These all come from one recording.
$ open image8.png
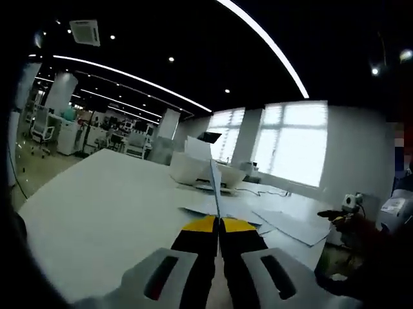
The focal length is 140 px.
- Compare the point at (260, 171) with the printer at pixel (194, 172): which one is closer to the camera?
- The printer at pixel (194, 172).
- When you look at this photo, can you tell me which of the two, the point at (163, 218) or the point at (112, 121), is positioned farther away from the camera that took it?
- The point at (112, 121).
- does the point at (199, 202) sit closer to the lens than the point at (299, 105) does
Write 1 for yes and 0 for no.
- 1
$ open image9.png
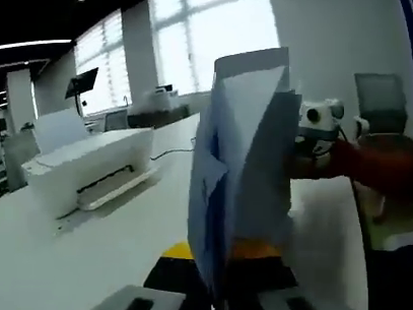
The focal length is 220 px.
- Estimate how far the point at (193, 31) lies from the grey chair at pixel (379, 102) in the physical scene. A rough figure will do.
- 8 ft.
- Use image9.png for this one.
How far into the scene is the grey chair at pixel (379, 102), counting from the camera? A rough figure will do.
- 4 ft.
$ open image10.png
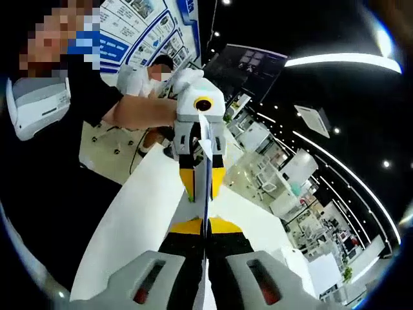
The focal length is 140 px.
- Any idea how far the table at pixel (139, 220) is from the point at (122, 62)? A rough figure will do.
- 7 ft.
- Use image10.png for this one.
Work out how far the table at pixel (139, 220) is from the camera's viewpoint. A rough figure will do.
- 1 ft.
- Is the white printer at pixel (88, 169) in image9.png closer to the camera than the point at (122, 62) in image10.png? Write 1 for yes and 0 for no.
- 1
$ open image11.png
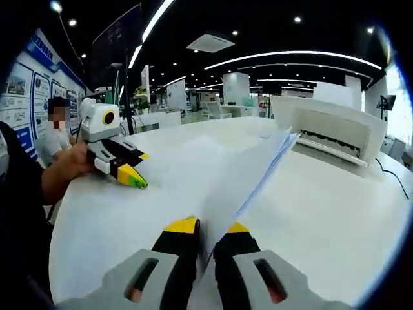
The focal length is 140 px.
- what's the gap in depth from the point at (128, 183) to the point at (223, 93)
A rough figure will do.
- 17 ft.
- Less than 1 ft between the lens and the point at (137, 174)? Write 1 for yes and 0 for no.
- 1
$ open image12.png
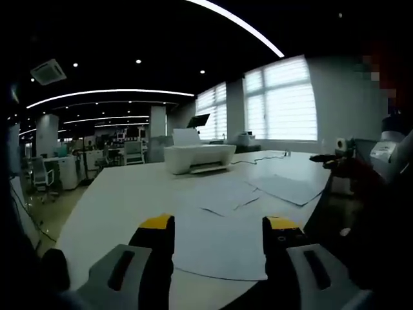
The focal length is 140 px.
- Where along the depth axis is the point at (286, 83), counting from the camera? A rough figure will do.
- 7 ft.
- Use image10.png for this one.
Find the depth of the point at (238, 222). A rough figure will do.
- 2 ft.
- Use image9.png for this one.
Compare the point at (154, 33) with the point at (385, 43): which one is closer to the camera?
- The point at (385, 43).
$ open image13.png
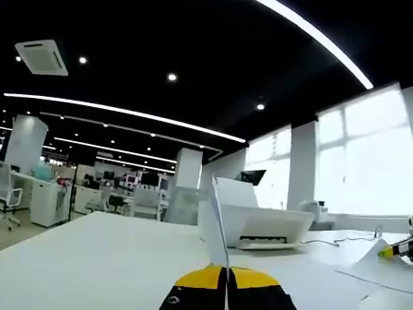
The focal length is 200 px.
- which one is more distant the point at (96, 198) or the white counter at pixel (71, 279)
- The point at (96, 198).
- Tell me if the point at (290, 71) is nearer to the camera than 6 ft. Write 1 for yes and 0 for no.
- 0
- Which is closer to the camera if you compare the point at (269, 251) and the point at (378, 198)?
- The point at (269, 251).
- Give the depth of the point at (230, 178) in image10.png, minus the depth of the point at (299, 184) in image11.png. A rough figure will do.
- 10 ft.
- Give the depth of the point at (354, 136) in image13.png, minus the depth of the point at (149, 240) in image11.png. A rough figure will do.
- 7 ft.
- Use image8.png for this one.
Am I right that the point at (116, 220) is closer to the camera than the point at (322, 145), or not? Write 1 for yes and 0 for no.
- 1
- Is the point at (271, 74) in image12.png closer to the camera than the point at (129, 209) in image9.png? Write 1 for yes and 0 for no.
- 0
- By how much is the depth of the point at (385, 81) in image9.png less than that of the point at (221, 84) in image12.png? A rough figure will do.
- 9 ft.
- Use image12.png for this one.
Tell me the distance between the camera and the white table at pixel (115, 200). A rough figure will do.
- 1 ft.
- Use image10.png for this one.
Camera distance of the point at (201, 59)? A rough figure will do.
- 16 ft.
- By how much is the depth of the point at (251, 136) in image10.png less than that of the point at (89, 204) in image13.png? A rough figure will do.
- 5 ft.
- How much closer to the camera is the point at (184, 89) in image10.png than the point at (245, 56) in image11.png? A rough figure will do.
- 11 ft.
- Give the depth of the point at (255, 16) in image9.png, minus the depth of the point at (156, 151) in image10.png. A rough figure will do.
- 5 ft.
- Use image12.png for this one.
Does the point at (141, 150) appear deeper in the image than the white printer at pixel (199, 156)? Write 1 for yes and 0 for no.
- 1
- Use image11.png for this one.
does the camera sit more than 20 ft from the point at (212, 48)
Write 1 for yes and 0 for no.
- 0
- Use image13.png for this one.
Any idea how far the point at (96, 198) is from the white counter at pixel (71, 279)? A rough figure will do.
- 17 ft.
